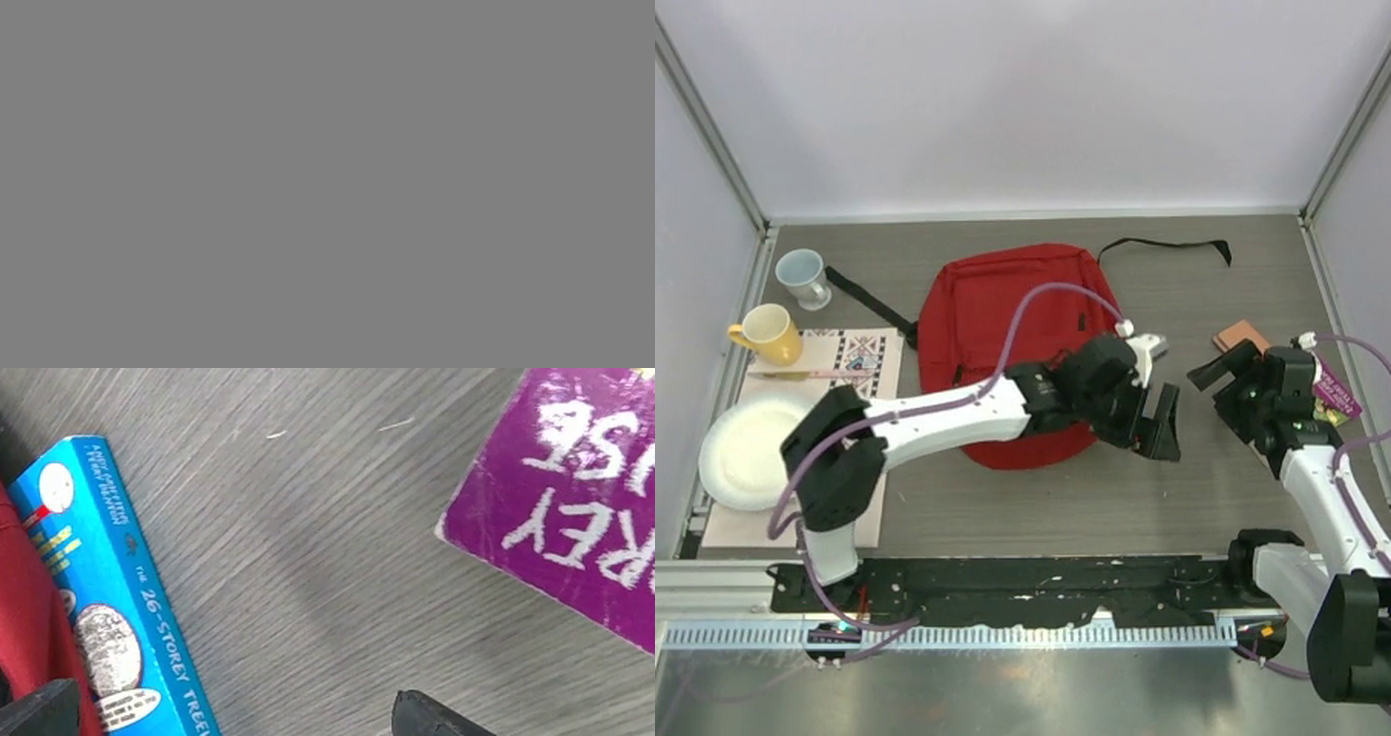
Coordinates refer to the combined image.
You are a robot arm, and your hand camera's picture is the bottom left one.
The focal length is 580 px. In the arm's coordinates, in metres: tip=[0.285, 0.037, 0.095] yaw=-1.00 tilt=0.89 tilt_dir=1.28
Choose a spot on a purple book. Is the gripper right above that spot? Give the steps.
Purple book: at (600, 491)
Going straight down, the gripper lands at: (376, 632)
Error right in the image ≈ 0.069 m
Error up in the image ≈ 0.052 m
Image right, in the arm's axes = (cos(yaw), sin(yaw)) = (cos(-1.00), sin(-1.00)) = (0.540, -0.841)
Image up, in the arm's axes = (-sin(yaw), cos(yaw)) = (0.841, 0.540)
Move = error right × image right + error up × image up = 0.069 × (0.540, -0.841) + 0.052 × (0.841, 0.540) = (0.081, -0.030) m
New position = tip + move = (0.285, 0.037) + (0.081, -0.030) = (0.366, 0.007) m
Length of the move = √(0.081² + (-0.030)²) = 0.086 m
Lined up (within 0.02 m)? 0.086 ≥ 0.02, so no
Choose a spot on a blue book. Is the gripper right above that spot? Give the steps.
Blue book: at (131, 671)
Going straight down, the gripper lands at: (376, 632)
Error right in the image ≈ -0.105 m
Error up in the image ≈ -0.030 m
Image right, in the arm's axes = (cos(yaw), sin(yaw)) = (cos(-1.00), sin(-1.00)) = (0.540, -0.841)
Image up, in the arm's axes = (-sin(yaw), cos(yaw)) = (0.841, 0.540)
Move = error right × image right + error up × image up = -0.105 × (0.540, -0.841) + (-0.030) × (0.841, 0.540) = (-0.082, 0.072) m
New position = tip + move = (0.285, 0.037) + (-0.082, 0.072) = (0.203, 0.109) m
Length of the move = √((-0.082)² + 0.072²) = 0.109 m
Lined up (within 0.02 m)? 0.109 ≥ 0.02, so no
